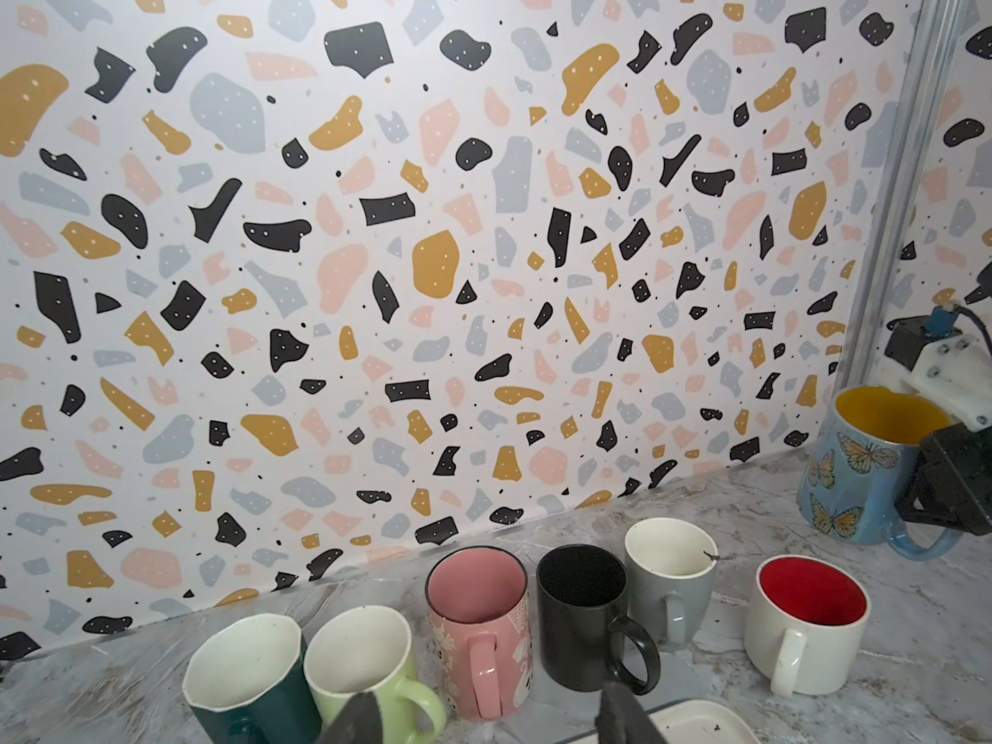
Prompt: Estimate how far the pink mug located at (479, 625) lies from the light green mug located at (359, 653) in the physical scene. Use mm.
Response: 122

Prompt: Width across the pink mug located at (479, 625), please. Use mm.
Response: 81

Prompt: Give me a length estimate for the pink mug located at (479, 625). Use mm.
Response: 138

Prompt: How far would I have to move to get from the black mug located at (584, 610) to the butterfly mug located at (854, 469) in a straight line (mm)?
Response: 252

